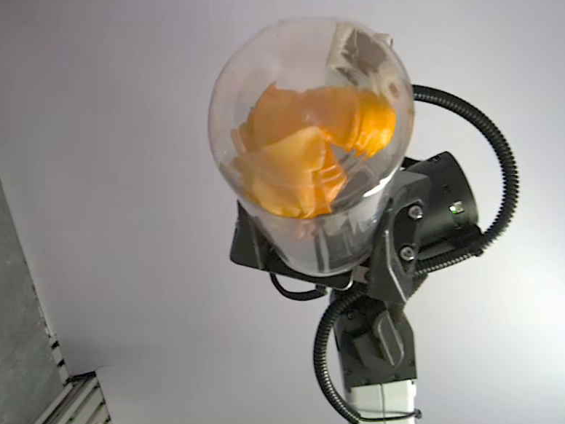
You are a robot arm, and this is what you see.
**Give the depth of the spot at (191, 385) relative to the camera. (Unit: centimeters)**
around 78.1 cm

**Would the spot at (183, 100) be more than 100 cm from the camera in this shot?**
no

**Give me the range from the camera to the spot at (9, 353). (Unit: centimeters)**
around 59.7 cm

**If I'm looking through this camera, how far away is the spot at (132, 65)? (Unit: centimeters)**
around 70.5 cm

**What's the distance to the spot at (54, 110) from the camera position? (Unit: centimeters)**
around 71.2 cm

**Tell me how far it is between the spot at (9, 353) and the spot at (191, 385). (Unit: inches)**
around 11.3 in

